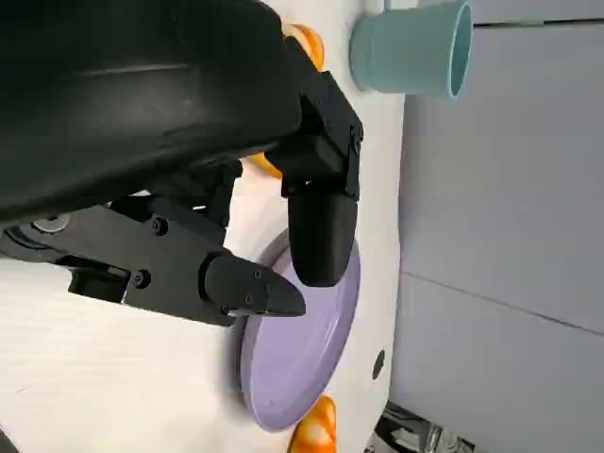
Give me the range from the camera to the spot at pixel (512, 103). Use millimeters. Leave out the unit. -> 485
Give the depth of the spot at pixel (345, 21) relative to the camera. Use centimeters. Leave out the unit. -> 34.7
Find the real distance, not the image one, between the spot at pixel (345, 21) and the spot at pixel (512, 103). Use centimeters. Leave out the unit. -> 27.4
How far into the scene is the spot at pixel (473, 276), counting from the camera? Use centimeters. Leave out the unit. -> 61.4
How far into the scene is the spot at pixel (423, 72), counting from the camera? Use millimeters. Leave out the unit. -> 330
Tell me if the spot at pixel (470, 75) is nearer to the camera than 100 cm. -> yes
